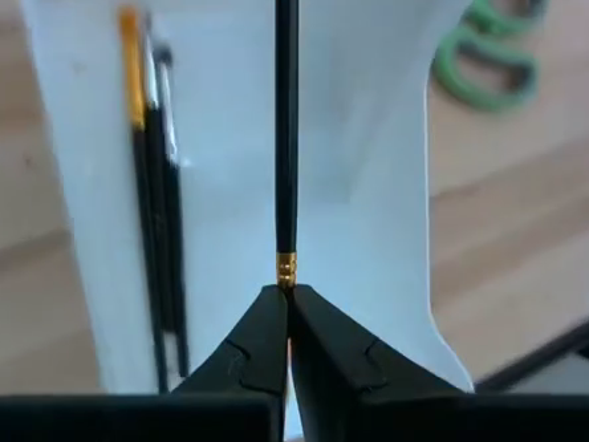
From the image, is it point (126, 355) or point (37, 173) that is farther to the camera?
point (126, 355)

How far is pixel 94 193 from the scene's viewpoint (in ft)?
0.584

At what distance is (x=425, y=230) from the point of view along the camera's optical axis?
10.17 inches

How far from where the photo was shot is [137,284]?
0.634 feet

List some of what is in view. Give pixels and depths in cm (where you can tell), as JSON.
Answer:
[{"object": "thin dark brush", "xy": [284, 144]}, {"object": "gold ferrule", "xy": [284, 266], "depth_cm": 10.3}]

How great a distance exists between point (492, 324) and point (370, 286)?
0.114 meters

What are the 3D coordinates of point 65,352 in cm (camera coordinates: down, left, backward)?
(6.0, 10.5, -18.5)

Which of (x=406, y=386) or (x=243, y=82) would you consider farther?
(x=243, y=82)

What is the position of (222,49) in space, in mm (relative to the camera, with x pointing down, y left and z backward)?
(-76, 33, -189)

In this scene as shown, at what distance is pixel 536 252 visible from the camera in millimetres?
310

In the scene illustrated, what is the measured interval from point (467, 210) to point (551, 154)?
0.246 ft

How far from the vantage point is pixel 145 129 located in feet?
0.590

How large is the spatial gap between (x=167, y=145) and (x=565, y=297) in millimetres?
304

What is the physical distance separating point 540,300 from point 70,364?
305mm

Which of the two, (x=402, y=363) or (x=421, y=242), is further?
(x=421, y=242)

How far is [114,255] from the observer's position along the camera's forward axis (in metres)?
0.186

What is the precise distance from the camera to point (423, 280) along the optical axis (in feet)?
0.871

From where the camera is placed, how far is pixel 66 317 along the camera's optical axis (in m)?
0.183
